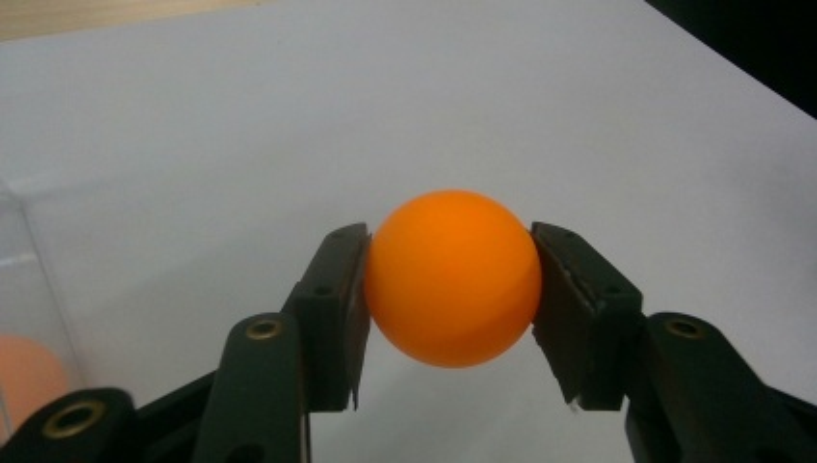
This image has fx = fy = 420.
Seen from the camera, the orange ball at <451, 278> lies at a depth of 7 cm.
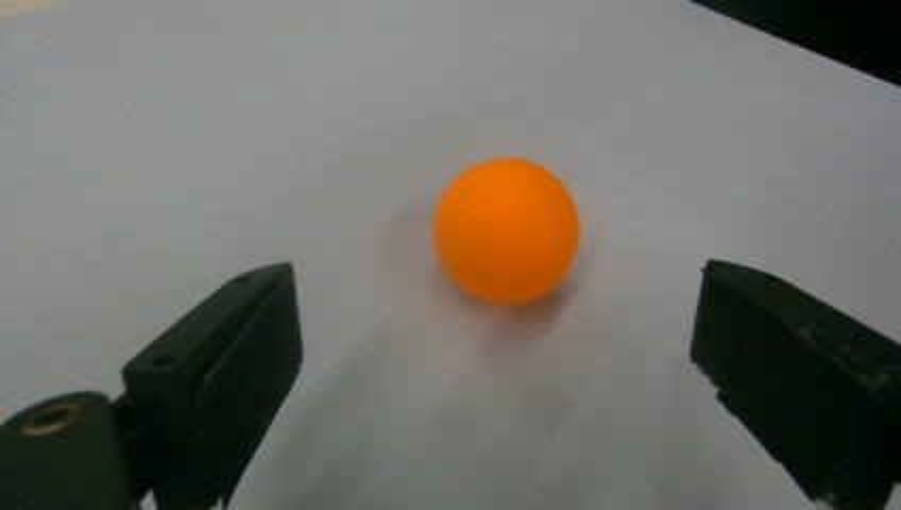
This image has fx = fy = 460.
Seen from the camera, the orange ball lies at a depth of 11 cm.
